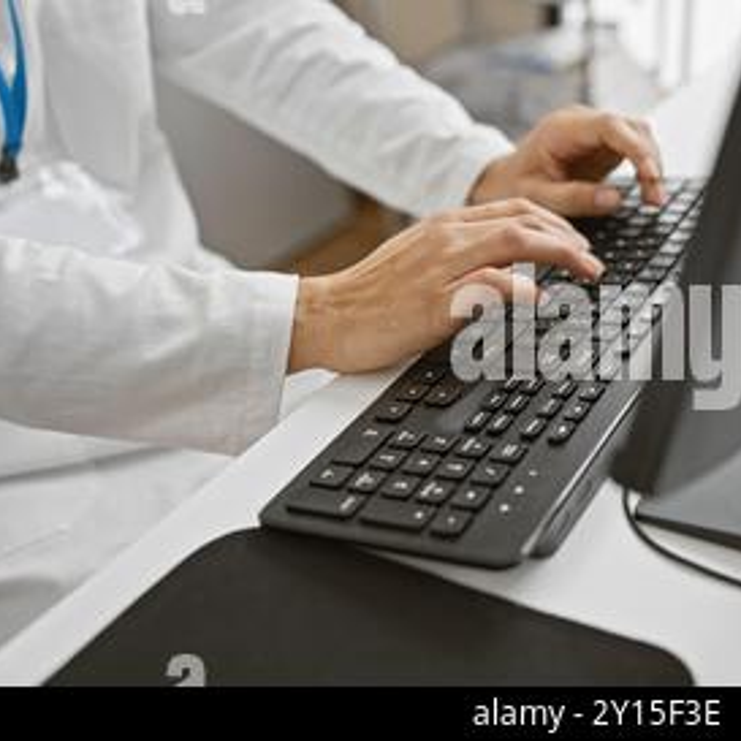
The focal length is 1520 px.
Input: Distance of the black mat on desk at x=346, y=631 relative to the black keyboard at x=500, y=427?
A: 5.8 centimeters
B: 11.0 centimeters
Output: B
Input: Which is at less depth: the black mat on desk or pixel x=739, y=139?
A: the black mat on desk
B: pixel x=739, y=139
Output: B
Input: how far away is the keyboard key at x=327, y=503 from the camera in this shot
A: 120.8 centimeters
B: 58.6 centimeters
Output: B
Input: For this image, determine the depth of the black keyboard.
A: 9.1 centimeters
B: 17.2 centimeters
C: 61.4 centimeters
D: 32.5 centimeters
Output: C
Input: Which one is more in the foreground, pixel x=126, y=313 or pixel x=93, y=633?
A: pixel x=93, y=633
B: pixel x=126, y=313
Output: A
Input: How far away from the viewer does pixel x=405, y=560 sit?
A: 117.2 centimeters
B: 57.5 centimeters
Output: B
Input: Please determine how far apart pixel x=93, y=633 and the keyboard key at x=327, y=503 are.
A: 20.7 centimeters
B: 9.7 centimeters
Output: B
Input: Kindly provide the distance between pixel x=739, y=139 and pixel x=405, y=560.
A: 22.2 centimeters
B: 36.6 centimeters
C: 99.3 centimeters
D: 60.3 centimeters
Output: A
